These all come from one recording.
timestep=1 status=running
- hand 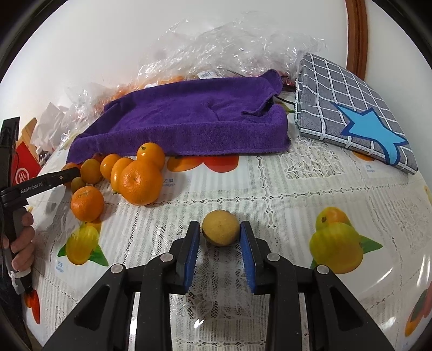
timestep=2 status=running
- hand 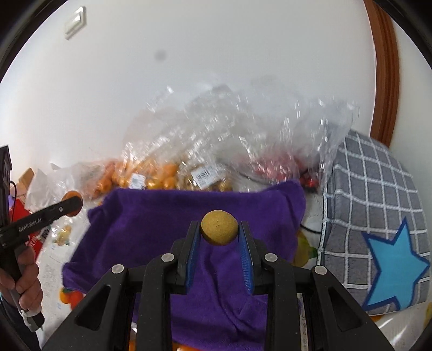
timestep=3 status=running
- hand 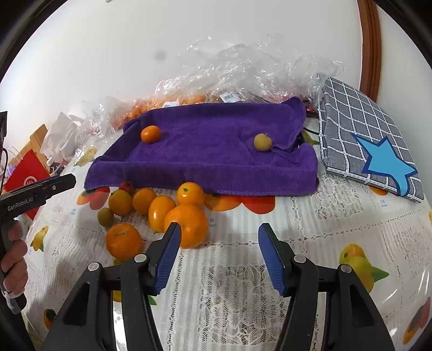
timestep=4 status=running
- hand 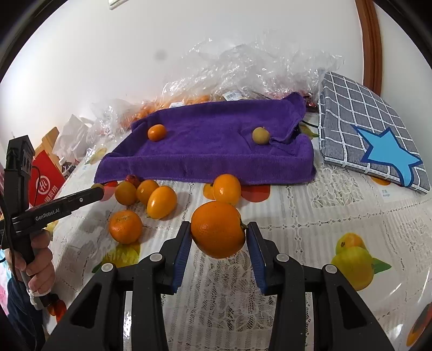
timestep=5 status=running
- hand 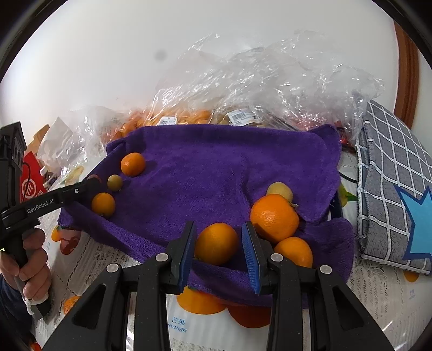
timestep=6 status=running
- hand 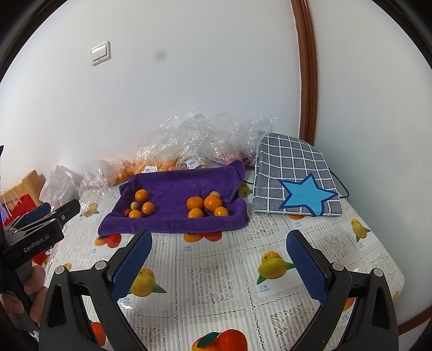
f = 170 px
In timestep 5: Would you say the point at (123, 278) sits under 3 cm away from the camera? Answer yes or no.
No
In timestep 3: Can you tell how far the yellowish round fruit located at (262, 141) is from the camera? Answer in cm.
~23.3 cm
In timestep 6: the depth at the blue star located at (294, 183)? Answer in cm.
~42.7 cm
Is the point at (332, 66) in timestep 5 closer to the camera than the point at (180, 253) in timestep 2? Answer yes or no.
No
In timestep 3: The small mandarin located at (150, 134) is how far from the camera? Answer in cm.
~29.2 cm
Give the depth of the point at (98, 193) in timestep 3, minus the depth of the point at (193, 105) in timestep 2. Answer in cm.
-8.8 cm
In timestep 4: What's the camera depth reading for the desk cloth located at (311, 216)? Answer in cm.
~15.5 cm
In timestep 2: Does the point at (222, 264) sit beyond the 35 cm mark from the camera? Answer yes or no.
No
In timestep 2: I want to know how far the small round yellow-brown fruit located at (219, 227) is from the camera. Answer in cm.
~11.2 cm
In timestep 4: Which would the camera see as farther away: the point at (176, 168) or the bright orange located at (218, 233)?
The point at (176, 168)
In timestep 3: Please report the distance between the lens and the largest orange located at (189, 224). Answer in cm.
~14.2 cm
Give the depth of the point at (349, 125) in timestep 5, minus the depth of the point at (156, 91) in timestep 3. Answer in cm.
-21.3 cm
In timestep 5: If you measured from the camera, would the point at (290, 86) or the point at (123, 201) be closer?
The point at (123, 201)
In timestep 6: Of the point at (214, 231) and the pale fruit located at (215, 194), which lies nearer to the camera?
The point at (214, 231)
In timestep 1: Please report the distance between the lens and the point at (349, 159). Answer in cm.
~16.0 cm
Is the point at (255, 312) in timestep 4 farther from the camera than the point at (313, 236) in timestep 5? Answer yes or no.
No
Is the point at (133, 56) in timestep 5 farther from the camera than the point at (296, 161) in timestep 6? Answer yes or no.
No
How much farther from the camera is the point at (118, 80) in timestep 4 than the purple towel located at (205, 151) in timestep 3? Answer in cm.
19.2 cm
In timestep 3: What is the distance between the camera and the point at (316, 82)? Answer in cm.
~25.1 cm
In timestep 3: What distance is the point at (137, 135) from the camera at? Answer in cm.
~31.9 cm
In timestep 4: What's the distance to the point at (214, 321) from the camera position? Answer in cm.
~10.0 cm
